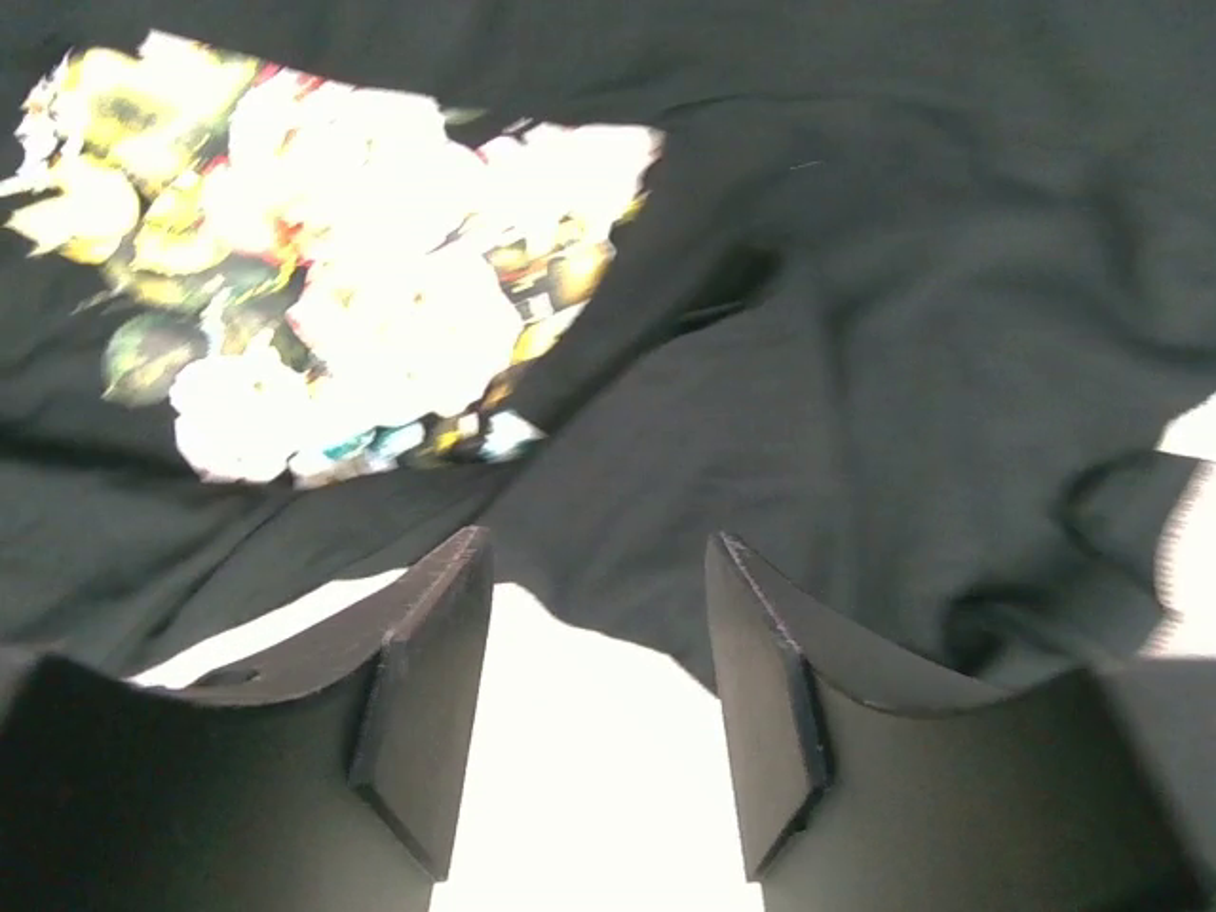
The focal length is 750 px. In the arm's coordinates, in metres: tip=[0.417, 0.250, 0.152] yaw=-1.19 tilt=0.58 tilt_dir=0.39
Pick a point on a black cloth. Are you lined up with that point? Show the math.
Black cloth: at (964, 189)
Where the gripper would land: (604, 412)
Error right in the picture ≈ 0.117 m
Error up in the picture ≈ 0.074 m
Picture right, in the arm's axes = (cos(yaw), sin(yaw)) = (cos(-1.19), sin(-1.19)) = (0.372, -0.928)
Picture up, in the arm's axes = (-sin(yaw), cos(yaw)) = (0.928, 0.372)
Move = error right · picture right + error up · picture up = 0.117 · (0.372, -0.928) + 0.074 · (0.928, 0.372) = (0.112, -0.081) m
New position = tip + move = (0.417, 0.250) + (0.112, -0.081) = (0.529, 0.169) m
Length of the move = √(0.112² + (-0.081)²) = 0.138 m
Lined up (within 0.02 m)? 0.138 ≥ 0.02, so no
